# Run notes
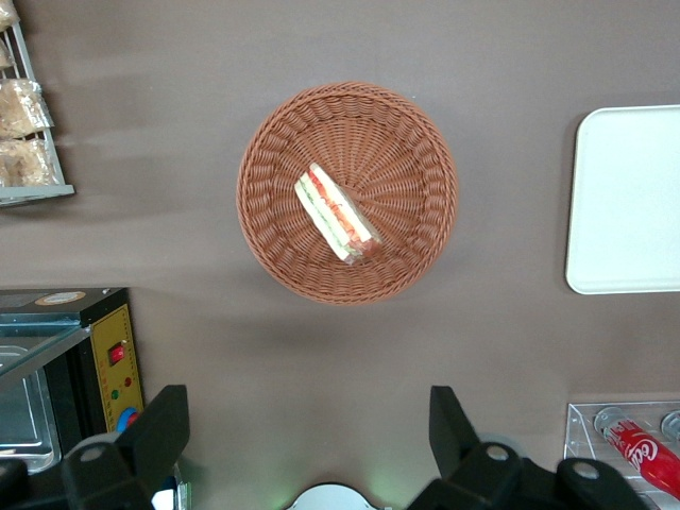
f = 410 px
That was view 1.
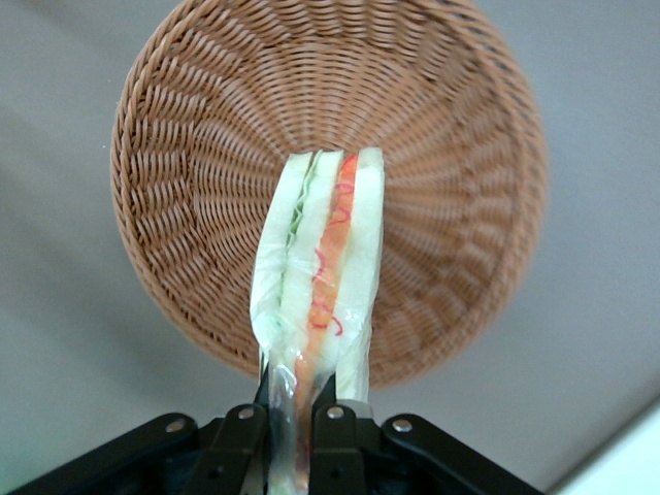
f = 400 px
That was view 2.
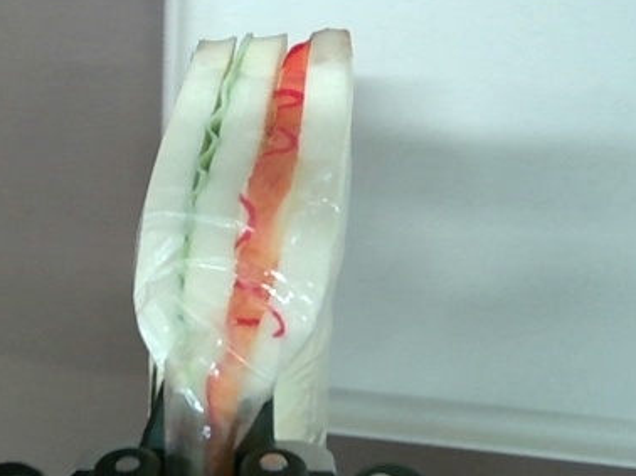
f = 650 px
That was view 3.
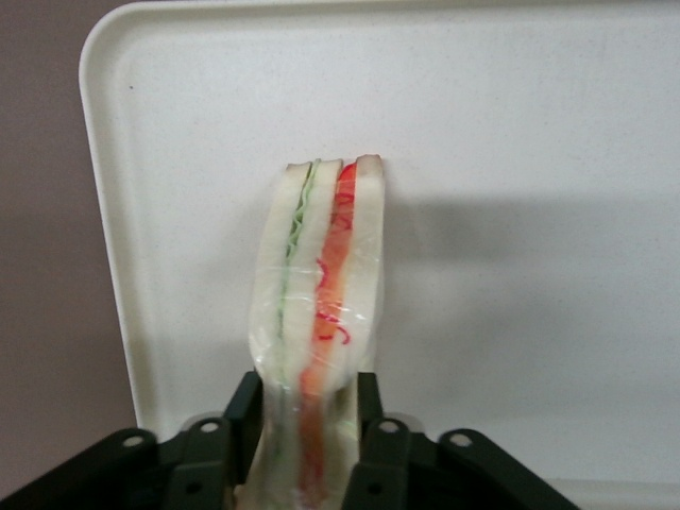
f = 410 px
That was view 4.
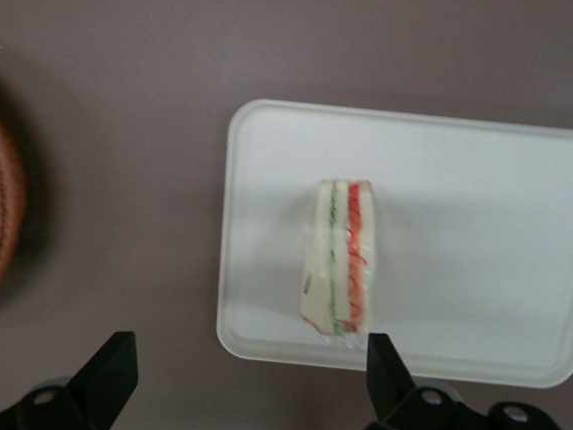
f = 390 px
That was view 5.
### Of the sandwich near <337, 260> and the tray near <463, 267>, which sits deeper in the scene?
The tray, by depth.

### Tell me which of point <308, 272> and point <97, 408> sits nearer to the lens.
Closer: point <97, 408>

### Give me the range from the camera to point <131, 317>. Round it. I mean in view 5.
About 17 inches.

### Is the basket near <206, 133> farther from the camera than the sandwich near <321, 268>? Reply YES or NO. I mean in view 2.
YES.

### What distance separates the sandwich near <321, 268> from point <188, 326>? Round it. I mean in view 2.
Estimated: 7 inches.

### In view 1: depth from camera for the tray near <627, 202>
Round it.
It's about 23 inches away.

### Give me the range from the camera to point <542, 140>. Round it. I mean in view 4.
The camera is 7 inches from point <542, 140>.

